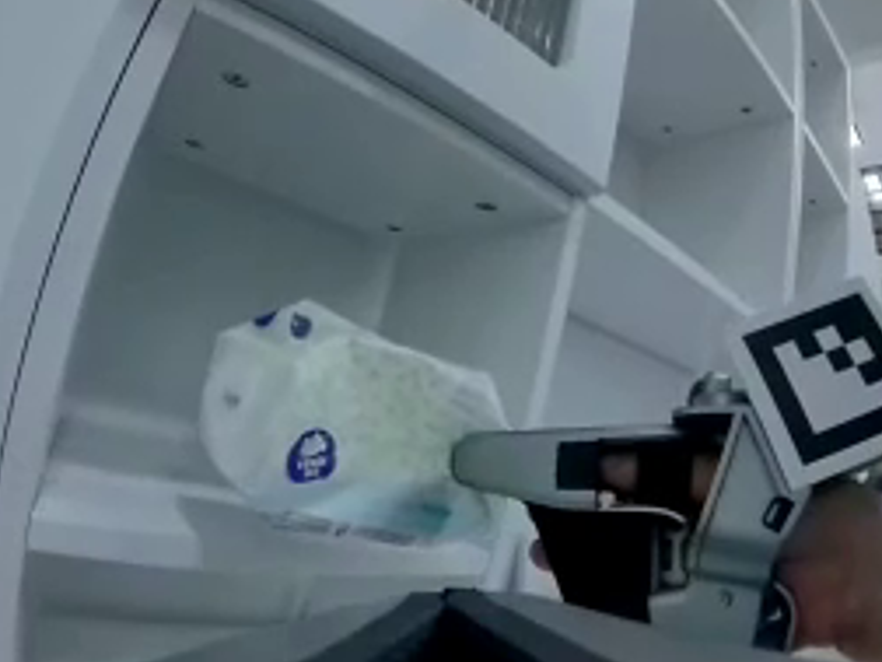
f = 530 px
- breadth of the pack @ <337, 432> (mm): 87
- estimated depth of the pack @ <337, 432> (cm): 21.3
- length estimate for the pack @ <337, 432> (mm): 124
